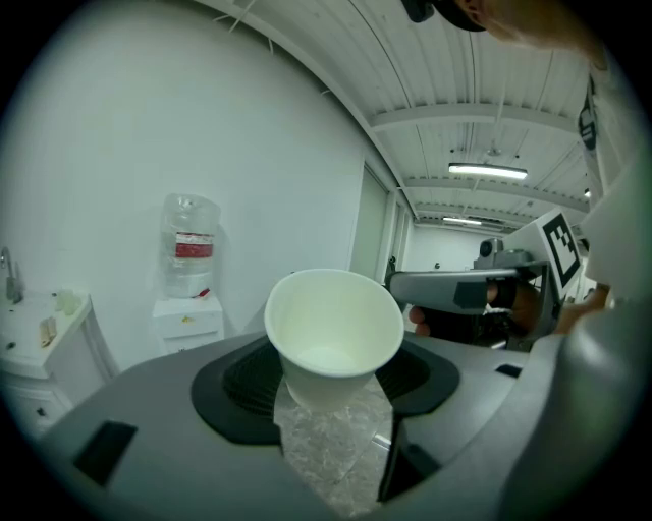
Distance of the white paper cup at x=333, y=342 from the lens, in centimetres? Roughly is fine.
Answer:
9
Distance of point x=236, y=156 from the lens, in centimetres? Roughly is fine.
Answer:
75
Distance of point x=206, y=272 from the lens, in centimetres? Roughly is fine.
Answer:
58
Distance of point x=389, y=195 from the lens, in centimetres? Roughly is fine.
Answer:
313
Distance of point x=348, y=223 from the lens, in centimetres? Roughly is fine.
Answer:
178
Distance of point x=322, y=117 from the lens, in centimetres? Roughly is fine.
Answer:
118
